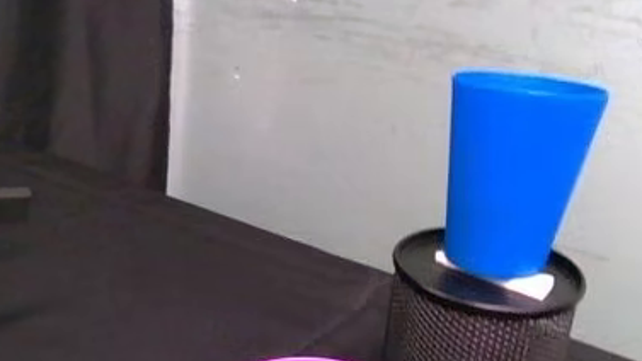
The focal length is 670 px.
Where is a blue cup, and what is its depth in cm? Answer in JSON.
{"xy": [523, 128], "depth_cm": 25.8}
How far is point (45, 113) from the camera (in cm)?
91.1
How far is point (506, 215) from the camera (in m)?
0.276
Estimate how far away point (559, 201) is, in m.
0.275
